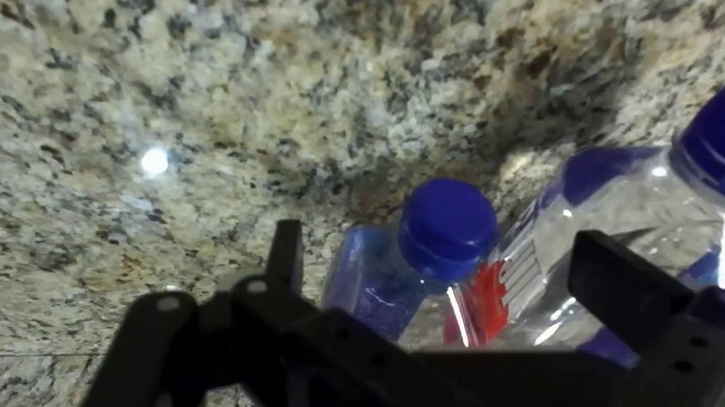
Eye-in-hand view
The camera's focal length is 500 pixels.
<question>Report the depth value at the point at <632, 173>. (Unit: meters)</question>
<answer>0.166m.</answer>
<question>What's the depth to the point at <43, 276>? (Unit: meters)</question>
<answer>0.233m.</answer>
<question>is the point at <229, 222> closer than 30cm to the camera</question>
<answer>Yes.</answer>
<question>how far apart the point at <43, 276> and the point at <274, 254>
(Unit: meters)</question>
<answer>0.164m.</answer>
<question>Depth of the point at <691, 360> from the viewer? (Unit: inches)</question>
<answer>3.4in.</answer>
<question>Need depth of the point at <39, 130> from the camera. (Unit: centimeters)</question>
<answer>16.2cm.</answer>
